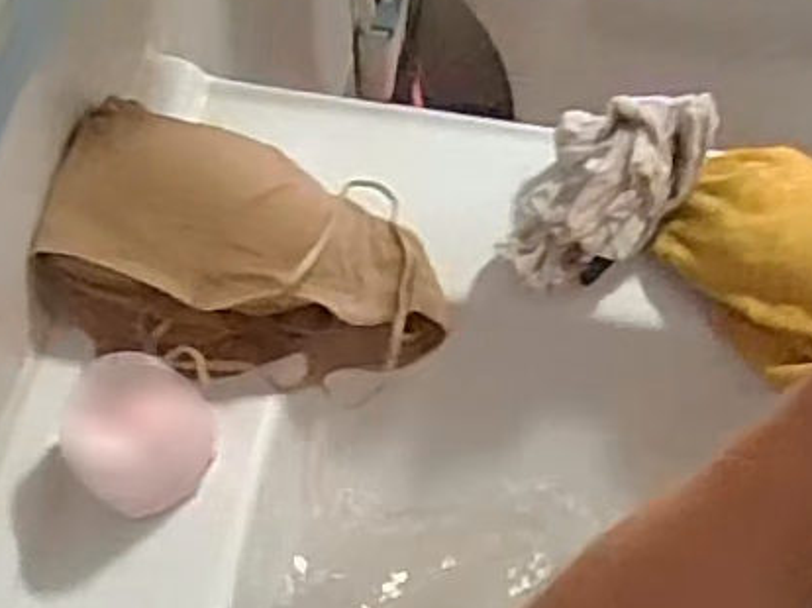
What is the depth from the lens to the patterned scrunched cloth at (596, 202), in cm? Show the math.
Opposite edges: (661, 96), (546, 289)
True span parallel to the image plane ~ 11.4 cm
Span in the image = sqrt((661 - 546)**2 + (289 - 96)**2) = 225 px
Focal length ~ 1140 px
Depth = focal length * true span / span in the image = 1140 * 11.4 / 225 = 57.8 cm
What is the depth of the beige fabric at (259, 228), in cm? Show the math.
Opposite edges: (42, 207), (447, 330)
True span parallel to the image plane ~ 21.2 cm
Span in the image = sqrt((447 - 42)**2 + (330 - 207)**2) = 423 px
Depth = focal length * true span / span in the image = 1140 * 21.2 / 423 = 57.1 cm
